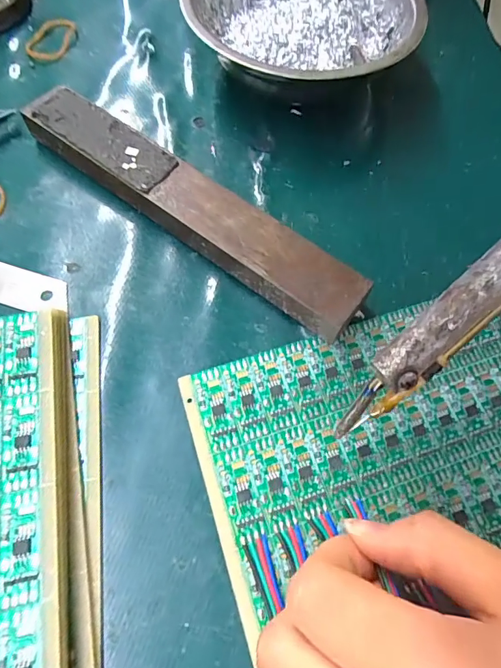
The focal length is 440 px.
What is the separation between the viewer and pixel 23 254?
203mm

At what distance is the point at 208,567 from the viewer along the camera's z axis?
156 millimetres

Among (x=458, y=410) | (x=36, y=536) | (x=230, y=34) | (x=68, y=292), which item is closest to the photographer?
(x=36, y=536)

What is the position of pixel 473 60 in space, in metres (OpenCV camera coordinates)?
(0.144, -0.176, 0.264)

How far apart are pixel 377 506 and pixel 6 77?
0.30 meters

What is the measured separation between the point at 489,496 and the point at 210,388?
4.46 inches

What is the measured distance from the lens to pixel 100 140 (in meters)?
0.21

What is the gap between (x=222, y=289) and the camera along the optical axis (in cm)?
19.6

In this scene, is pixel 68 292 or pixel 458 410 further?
pixel 68 292

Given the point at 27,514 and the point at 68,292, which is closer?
the point at 27,514

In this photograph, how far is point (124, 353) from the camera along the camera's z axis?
18.5 cm

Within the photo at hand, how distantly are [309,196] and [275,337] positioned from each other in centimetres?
8.0

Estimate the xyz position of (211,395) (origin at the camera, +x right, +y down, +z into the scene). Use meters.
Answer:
(-0.015, 0.024, 0.176)

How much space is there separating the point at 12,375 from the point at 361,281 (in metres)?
0.14

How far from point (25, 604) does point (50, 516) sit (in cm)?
2.4

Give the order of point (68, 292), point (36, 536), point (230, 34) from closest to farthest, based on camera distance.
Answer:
point (36, 536)
point (68, 292)
point (230, 34)

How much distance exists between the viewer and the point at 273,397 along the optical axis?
17.6cm

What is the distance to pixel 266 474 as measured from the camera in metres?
0.17

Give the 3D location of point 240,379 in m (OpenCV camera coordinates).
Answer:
(-0.004, 0.018, 0.179)

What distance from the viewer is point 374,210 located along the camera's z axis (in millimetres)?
216

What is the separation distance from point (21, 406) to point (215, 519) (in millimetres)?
80

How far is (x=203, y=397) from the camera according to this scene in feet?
0.58

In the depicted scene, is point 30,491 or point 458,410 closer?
point 30,491
